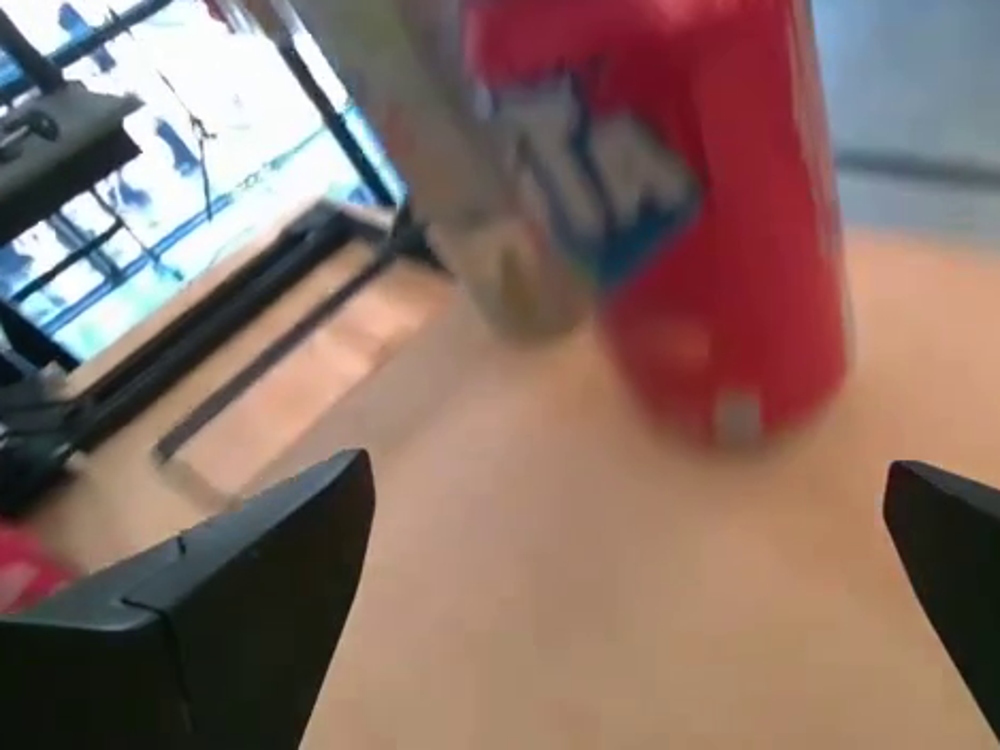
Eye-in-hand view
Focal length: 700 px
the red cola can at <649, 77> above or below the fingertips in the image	above
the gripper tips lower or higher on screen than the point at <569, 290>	lower
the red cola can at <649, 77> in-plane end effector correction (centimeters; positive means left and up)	[0.0, 6.0]
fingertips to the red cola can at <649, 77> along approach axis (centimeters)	2.5
